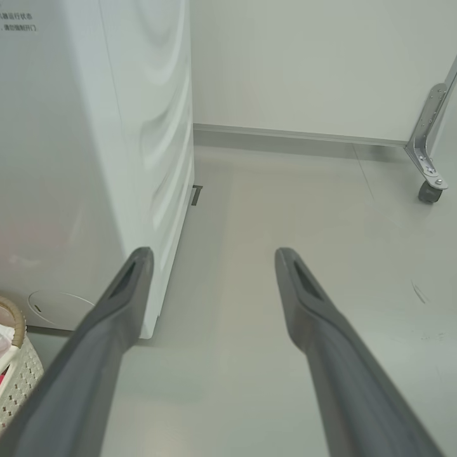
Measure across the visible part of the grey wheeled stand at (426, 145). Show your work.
Physical span ≈ 24.3 cm
Endpoints: (426, 101), (426, 202)
Apparent span = 202 - 101 = 101 px
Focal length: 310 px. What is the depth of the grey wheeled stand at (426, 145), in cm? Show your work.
Depth = focal length * physical span / apparent span = 310 * 24.3 / 101 = 74.6 cm
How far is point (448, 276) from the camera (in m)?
0.578
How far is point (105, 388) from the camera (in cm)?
6.5
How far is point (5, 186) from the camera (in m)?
0.272
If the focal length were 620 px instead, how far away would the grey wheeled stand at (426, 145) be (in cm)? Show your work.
Depth = focal length * physical span / apparent span = 620 * 24.3 / 101 = 149.2 cm
